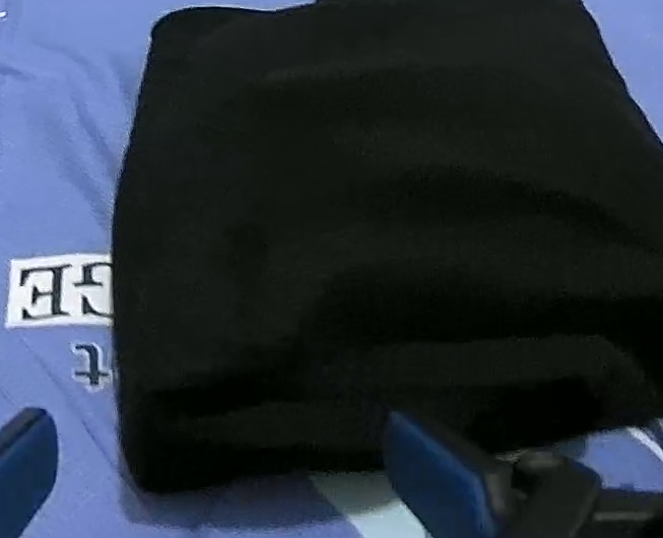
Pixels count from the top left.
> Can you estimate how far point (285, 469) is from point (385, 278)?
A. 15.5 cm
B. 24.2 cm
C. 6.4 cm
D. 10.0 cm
C
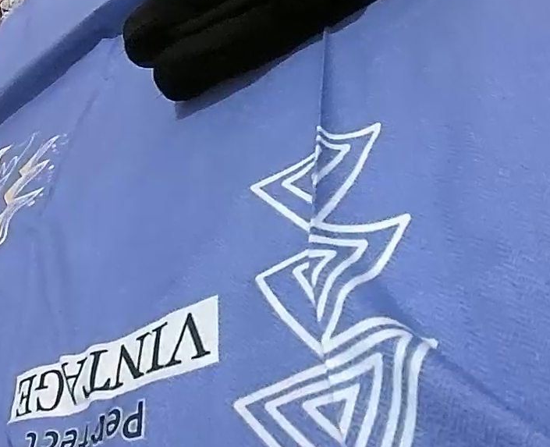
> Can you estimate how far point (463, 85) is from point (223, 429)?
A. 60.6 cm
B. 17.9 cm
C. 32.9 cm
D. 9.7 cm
B
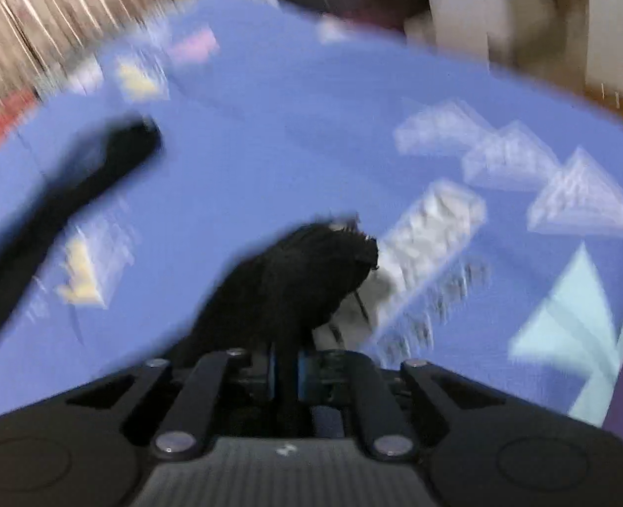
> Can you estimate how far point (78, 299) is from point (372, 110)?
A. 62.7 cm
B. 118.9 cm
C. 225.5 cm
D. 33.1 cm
D
